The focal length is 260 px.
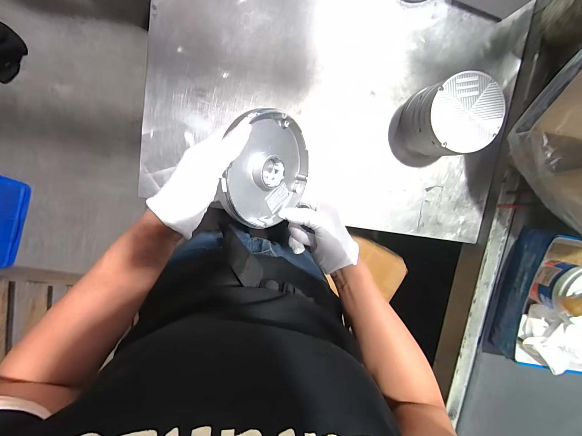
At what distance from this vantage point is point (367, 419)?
190 millimetres

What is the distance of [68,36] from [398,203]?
161.6cm

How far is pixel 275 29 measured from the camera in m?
0.55

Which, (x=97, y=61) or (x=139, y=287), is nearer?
(x=139, y=287)

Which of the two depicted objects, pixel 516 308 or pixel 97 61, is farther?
pixel 97 61

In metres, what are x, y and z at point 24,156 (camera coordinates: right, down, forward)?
(-1.237, -0.286, 1.221)

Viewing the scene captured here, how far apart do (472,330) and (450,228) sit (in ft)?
0.87

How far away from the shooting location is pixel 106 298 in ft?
0.83

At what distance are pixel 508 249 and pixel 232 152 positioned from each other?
733 millimetres

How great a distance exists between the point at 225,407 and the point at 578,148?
2.080ft

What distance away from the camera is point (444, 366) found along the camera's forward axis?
72.4cm

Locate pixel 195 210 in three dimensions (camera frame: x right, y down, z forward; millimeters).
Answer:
(-89, -7, 245)

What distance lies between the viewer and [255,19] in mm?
538

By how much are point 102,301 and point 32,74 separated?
1.53 meters

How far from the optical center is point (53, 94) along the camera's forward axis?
119.6cm

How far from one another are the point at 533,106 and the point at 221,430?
28.66 inches

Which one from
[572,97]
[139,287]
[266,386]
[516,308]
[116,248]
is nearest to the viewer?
[266,386]

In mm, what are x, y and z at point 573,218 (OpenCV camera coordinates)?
(571, 0, 532)

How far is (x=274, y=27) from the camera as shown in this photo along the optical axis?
1.789 feet

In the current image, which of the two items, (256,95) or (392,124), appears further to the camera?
(392,124)

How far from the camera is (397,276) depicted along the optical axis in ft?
3.06

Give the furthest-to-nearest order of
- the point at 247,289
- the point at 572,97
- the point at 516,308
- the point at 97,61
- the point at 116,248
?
the point at 97,61
the point at 516,308
the point at 572,97
the point at 247,289
the point at 116,248

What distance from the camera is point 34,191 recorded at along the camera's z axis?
4.100 ft
